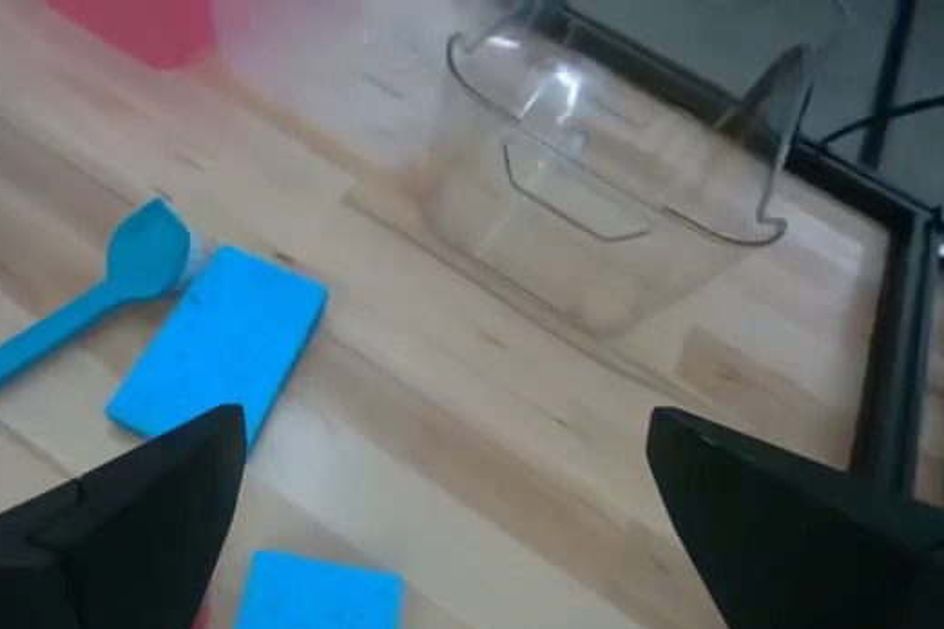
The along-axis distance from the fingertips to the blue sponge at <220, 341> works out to 18.5 cm.
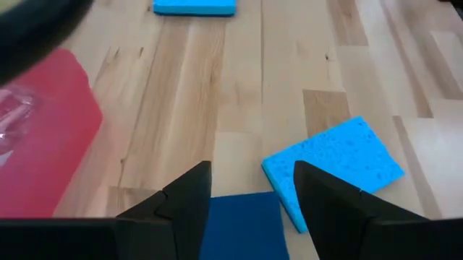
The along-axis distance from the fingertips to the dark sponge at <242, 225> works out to 3.7 cm.
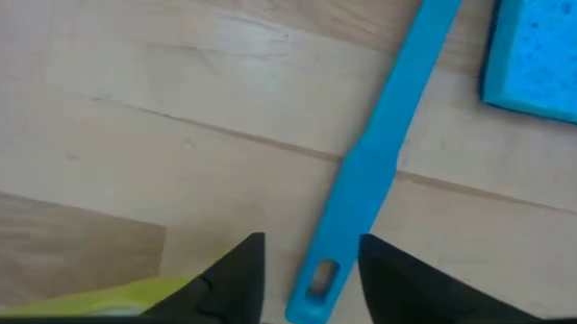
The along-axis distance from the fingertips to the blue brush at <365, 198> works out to 3.8 cm.
